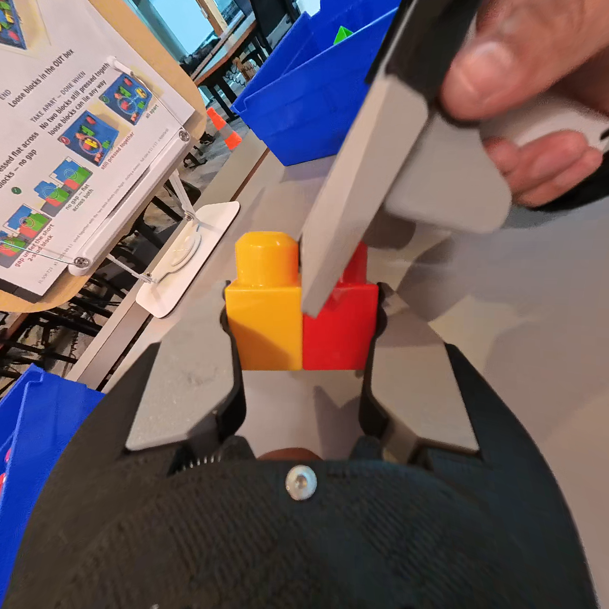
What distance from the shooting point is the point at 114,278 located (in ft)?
5.029

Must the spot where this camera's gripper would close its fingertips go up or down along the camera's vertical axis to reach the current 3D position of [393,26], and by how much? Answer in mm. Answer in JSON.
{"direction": "up", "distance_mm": 88}

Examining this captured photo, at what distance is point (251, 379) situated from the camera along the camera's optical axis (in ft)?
0.743

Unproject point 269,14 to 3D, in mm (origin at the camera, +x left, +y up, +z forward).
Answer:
(292, 2414, 2129)

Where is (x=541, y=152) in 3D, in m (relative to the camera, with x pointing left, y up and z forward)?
(-0.094, 0.060, 0.101)

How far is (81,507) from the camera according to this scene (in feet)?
0.162

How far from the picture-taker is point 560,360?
0.406ft

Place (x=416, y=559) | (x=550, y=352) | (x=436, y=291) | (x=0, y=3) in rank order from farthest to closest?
1. (x=0, y=3)
2. (x=436, y=291)
3. (x=550, y=352)
4. (x=416, y=559)

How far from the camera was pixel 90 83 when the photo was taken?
0.885 feet

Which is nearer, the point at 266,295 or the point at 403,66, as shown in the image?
the point at 403,66

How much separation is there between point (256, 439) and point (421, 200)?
191 millimetres

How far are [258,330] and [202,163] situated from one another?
4720mm

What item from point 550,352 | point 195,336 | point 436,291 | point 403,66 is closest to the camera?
point 403,66

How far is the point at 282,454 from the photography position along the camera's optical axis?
17.6 cm

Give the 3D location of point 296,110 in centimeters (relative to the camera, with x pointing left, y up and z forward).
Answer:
(1.0, 22.3, 29.4)

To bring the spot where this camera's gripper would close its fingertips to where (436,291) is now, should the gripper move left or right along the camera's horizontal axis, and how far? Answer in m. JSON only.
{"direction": "right", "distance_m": 0.090}

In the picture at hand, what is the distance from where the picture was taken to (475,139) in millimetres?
82

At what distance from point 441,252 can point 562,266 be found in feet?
0.211

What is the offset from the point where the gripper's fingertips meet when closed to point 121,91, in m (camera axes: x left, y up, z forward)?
(0.204, 0.223, 0.133)

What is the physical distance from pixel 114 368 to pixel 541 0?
1.706ft

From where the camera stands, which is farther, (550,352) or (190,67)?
(190,67)

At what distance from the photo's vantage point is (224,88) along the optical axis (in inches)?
96.72

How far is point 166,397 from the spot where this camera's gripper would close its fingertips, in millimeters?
99

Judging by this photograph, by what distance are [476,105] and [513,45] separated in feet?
0.043

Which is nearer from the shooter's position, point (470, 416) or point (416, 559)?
point (416, 559)

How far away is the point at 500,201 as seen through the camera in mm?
85

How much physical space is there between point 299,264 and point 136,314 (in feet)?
1.449
